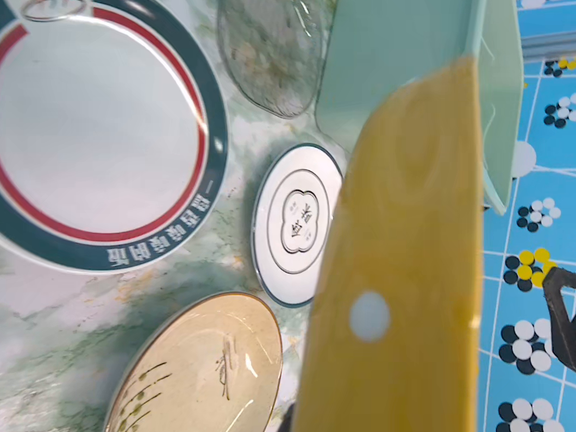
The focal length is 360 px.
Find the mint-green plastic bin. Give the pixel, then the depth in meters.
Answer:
(407, 22), 0.377 meters

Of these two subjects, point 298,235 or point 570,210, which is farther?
point 570,210

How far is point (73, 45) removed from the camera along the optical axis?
0.254 metres

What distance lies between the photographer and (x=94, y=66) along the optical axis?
0.869 ft

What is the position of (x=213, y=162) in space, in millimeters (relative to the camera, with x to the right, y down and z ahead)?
(-63, -46, 338)

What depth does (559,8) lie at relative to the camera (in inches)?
25.77

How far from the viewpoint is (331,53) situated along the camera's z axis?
0.446 metres

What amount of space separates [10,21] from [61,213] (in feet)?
0.345

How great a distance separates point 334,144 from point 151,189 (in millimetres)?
280

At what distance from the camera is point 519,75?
23.30 inches

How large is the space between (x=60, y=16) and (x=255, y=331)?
0.285 m

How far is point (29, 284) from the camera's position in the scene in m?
0.249

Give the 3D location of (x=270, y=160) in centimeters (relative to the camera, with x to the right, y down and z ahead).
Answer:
(-1.5, -5.8, 41.2)

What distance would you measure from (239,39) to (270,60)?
45 mm

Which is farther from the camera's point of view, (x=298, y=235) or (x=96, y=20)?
(x=298, y=235)

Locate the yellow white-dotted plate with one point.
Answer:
(396, 304)

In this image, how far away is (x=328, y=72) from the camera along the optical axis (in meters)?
0.442

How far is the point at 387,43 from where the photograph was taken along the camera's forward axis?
1.274 feet

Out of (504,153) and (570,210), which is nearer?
(504,153)
